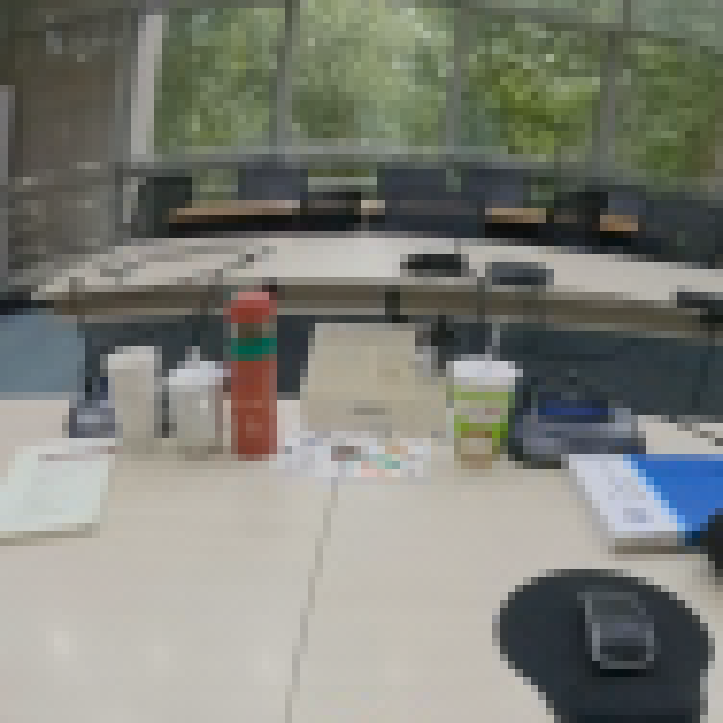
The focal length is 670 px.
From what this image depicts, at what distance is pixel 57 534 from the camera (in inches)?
29.61

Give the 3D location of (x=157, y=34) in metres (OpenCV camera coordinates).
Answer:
(-1.985, -2.907, 5.182)

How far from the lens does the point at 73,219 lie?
5.531 m

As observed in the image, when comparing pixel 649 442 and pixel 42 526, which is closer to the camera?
pixel 42 526

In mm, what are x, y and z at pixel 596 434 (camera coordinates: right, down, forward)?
(335, 101, 925)

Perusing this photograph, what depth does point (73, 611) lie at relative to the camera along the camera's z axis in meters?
0.619

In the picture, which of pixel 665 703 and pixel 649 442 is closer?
pixel 665 703

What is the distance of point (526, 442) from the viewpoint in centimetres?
91.4

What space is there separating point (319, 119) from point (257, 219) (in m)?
1.706

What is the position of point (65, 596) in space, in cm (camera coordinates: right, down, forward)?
(-33.3, 22.3, 64.1)

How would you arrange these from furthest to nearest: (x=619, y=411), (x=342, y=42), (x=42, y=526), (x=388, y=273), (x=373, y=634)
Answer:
(x=342, y=42)
(x=388, y=273)
(x=619, y=411)
(x=42, y=526)
(x=373, y=634)

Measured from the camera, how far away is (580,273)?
2305 mm

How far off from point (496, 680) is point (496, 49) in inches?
221.95

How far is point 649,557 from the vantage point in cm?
68.5

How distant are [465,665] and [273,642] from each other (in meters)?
0.179

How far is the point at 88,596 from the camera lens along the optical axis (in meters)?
0.642

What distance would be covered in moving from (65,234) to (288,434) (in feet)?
17.817

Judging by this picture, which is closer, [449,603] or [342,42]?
[449,603]

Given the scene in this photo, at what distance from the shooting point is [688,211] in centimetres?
329.2

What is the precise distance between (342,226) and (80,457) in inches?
97.17

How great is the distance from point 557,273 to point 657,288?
0.351 m

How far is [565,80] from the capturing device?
17.417 feet

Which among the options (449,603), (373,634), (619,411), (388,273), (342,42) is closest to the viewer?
(373,634)
